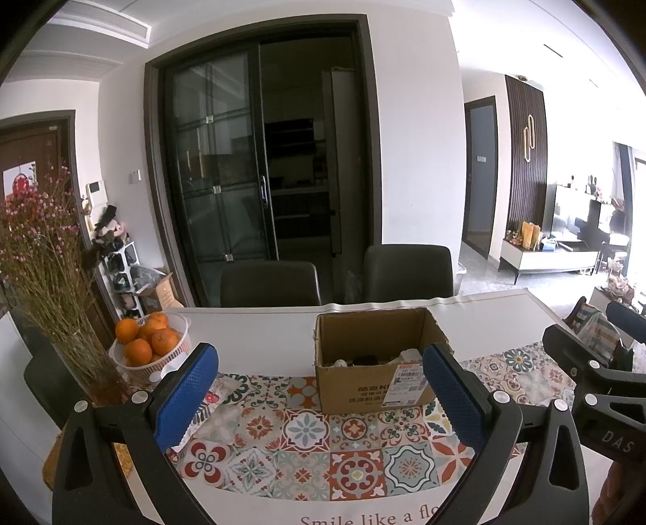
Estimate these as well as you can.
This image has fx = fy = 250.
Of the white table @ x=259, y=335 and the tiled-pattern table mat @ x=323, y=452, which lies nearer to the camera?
tiled-pattern table mat
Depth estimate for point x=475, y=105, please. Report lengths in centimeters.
234.4
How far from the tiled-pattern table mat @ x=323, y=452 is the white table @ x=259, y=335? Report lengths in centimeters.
40.0
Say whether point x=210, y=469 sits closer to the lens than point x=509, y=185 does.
Yes.
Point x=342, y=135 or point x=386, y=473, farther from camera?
point x=342, y=135
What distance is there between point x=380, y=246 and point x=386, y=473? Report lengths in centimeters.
81.1
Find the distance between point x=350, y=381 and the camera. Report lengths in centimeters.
38.8
